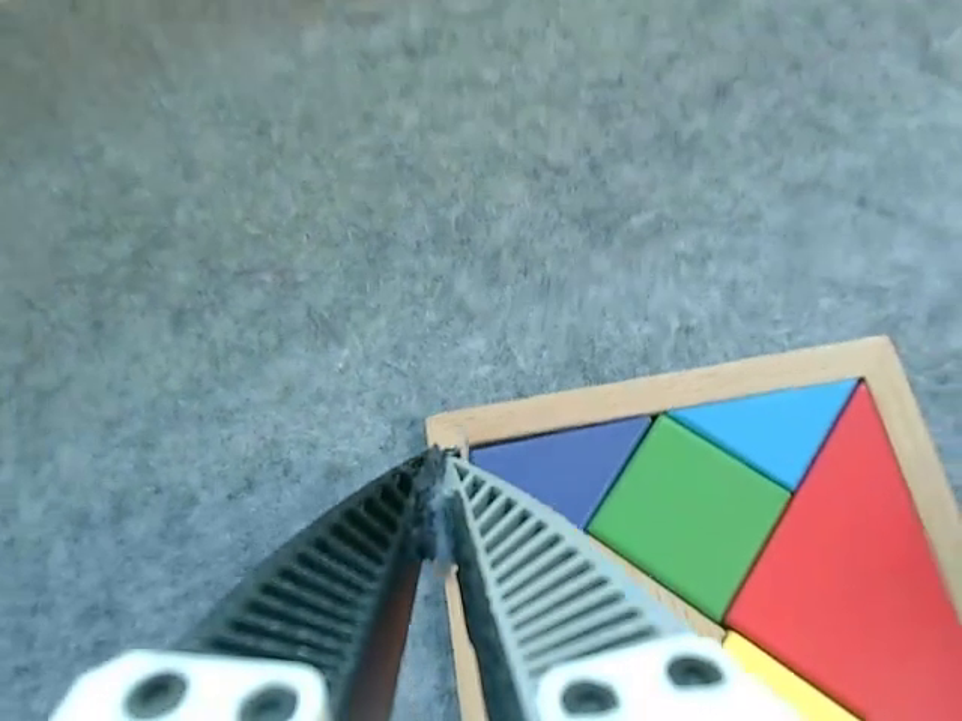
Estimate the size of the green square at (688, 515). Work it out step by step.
True size ≈ 3.5 cm
Edges: (651, 576), (728, 453)
Size in pixels = √((728 − 651)² + (576 − 453)²) = 145 px
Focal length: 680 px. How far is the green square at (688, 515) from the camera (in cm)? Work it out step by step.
Distance = focal length × true size / size in pixels = 680 × 3.5 / 145 = 16.4 cm
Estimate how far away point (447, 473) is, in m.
0.123
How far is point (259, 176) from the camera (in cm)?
23.0
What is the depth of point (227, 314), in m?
0.211
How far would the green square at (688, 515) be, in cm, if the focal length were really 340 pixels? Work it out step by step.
Distance = focal length × true size / size in pixels = 340 × 3.5 / 145 = 8.2 cm
